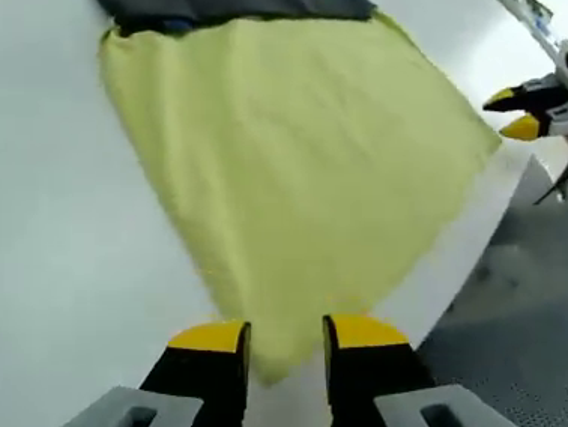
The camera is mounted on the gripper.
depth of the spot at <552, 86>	0.273 metres
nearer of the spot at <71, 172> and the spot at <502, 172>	the spot at <71, 172>
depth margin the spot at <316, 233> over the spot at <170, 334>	0.047 metres
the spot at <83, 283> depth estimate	0.129 metres
